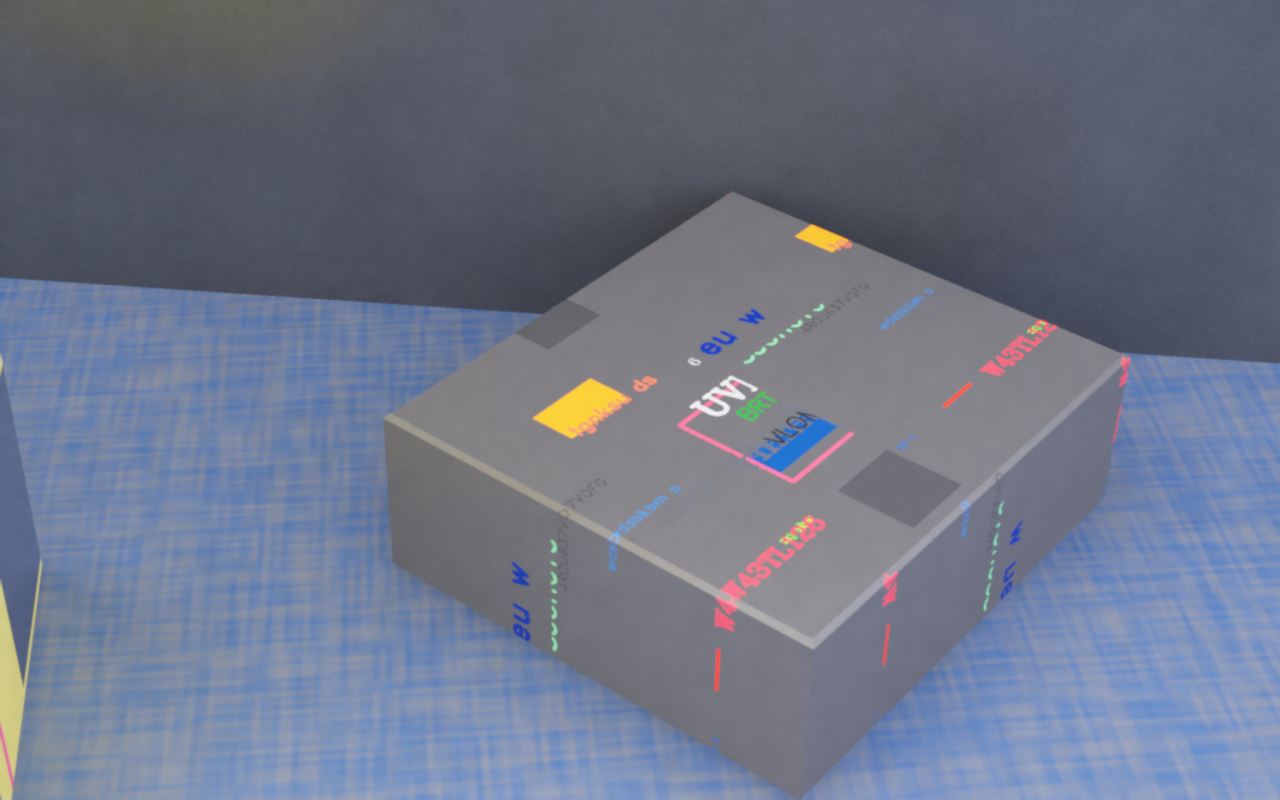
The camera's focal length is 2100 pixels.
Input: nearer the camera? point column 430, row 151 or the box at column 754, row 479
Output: the box at column 754, row 479
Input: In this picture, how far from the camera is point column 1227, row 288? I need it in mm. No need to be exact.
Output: 367 millimeters
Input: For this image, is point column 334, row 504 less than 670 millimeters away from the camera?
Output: yes
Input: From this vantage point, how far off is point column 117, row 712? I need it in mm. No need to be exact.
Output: 299 millimeters
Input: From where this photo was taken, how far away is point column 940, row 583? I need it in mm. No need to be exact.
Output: 298 millimeters
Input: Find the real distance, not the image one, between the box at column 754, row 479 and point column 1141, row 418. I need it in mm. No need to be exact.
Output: 95 millimeters
